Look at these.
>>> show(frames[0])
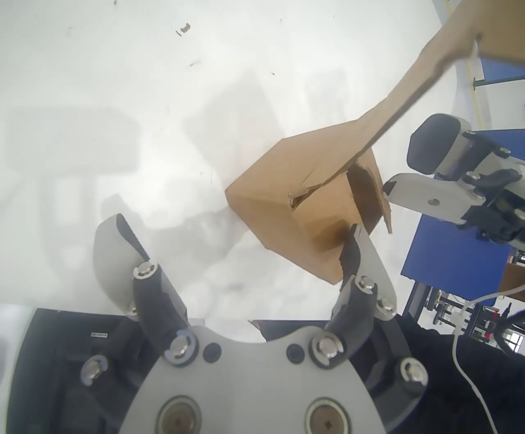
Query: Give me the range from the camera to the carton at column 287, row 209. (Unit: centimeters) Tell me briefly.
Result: About 10.1 cm from the camera.
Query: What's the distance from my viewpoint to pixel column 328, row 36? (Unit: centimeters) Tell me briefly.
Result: Depth: 19.4 cm.
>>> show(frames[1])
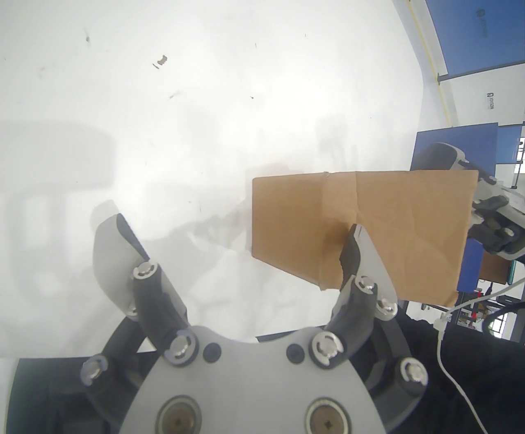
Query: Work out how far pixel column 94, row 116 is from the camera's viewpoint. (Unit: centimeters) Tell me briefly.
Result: I'd say 11.3 cm.
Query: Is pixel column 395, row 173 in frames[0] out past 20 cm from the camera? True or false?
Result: true
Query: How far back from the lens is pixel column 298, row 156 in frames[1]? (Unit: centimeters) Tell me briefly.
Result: Depth: 22.1 cm.
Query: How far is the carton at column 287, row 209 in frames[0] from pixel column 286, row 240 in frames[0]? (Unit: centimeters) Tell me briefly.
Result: 3.9 cm
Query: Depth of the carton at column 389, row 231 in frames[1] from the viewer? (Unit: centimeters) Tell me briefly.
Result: It's about 12.9 cm away.
